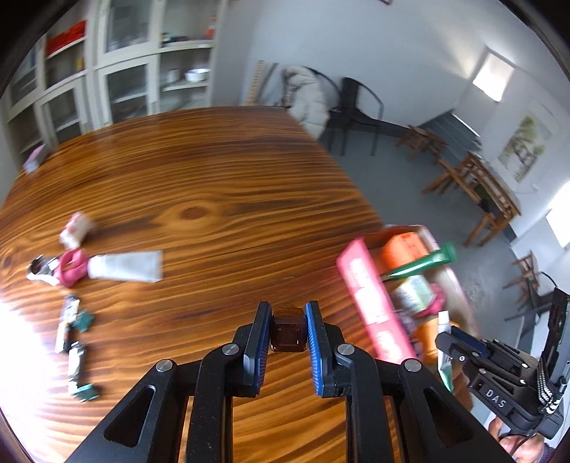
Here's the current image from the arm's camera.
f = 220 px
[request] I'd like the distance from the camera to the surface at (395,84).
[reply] It's 196.4 cm away.
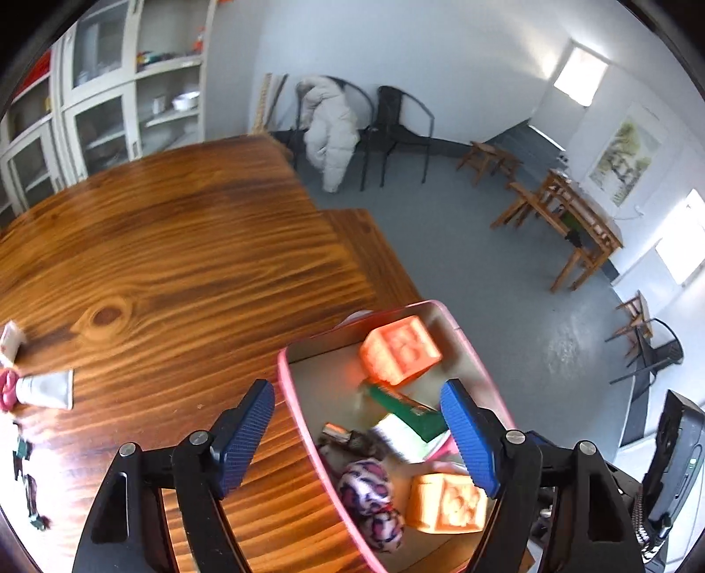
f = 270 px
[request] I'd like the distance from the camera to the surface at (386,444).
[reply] It's 23.3 cm away.
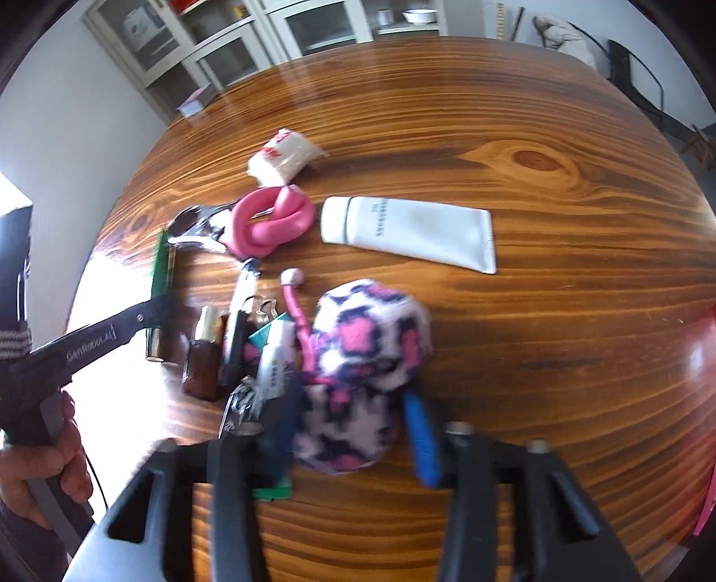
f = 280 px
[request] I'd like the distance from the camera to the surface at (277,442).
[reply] It's 7.4 cm away.
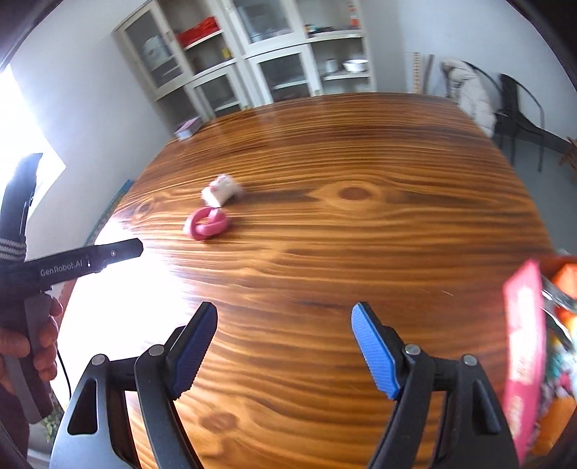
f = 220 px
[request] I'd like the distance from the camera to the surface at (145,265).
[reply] It's 32.7 cm away.
